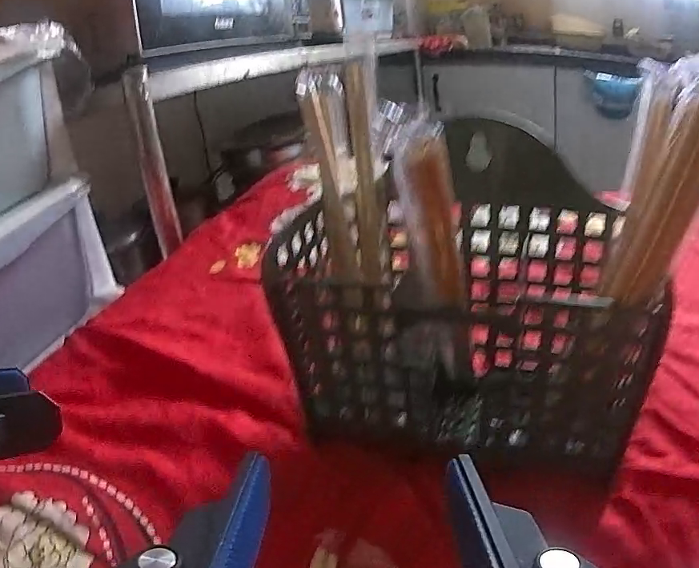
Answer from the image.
Looking at this photo, what's the depth of the spot at (46,495)? Give it in millimetres. -> roughly 241 mm
distance camera the spot at (415,263)
Give it in millimetres. -> roughly 178 mm
I need the actual distance from the spot at (46,495) to the spot at (305,4), not the on-screen one. Give it in millimetres. -> roughly 920 mm
